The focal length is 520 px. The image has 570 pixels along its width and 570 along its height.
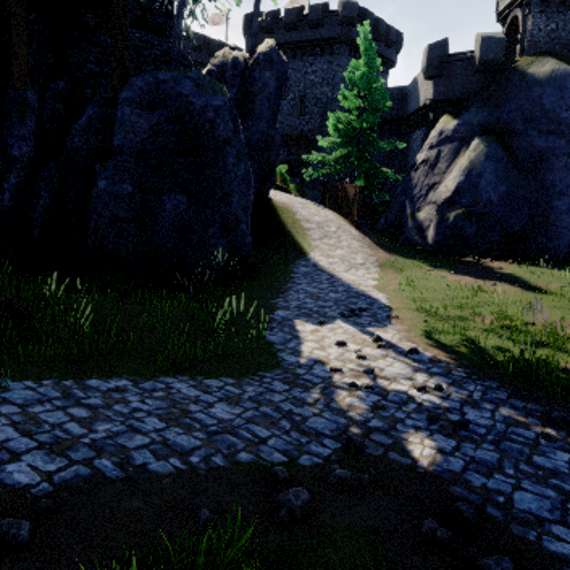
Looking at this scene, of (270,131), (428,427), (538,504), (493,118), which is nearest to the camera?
(538,504)

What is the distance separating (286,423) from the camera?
7.20 meters

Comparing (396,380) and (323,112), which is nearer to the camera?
(396,380)

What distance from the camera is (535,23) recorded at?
28283 mm

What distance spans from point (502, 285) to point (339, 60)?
31.3 meters

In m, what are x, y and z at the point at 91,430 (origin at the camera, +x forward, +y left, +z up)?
(5.84, 2.17, -1.62)

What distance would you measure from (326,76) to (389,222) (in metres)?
18.5

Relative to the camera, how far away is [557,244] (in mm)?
24476

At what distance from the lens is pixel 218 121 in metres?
15.1

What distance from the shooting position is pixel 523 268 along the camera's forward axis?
21382 mm

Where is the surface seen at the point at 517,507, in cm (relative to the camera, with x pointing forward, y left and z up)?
(585, -260, -249)

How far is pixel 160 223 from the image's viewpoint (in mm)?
15363

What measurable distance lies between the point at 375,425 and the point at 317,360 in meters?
2.62

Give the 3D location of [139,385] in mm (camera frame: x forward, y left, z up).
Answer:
(7674, 2145, -1469)

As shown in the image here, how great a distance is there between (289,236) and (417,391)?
1472 cm

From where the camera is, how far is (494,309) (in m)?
15.0

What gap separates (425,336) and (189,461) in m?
7.68

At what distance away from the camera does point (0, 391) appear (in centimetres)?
654

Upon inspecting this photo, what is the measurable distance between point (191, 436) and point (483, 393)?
17.4 ft

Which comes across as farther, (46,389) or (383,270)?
(383,270)

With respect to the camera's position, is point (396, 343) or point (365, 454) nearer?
point (365, 454)

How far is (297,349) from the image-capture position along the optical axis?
34.8ft

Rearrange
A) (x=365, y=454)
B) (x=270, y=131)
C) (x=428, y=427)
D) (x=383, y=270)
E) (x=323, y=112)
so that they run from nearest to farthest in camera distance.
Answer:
1. (x=365, y=454)
2. (x=428, y=427)
3. (x=383, y=270)
4. (x=270, y=131)
5. (x=323, y=112)
